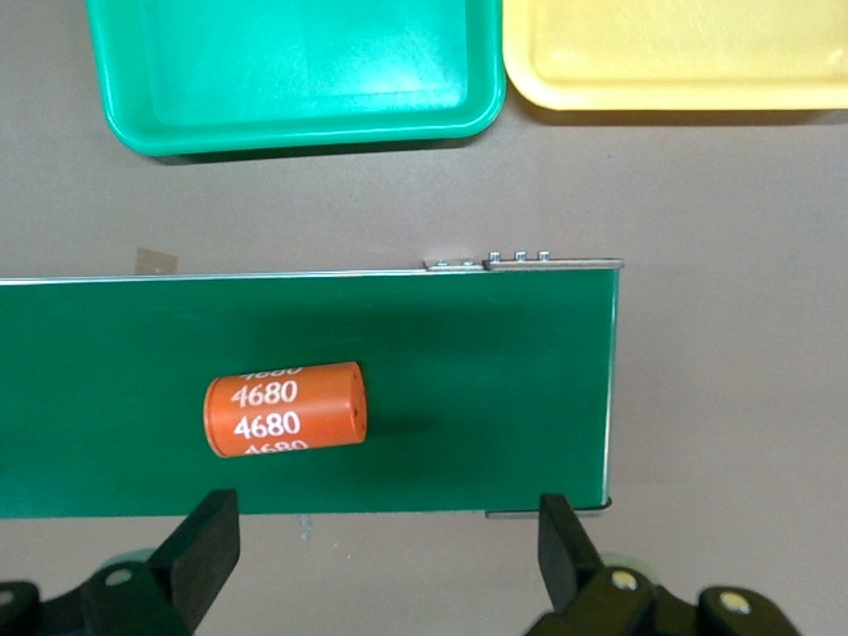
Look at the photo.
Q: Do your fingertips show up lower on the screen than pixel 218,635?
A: No.
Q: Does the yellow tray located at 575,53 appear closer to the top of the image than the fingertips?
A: Yes.
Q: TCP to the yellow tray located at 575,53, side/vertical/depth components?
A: Shift 0.110 m right, 0.213 m up and 0.194 m forward.
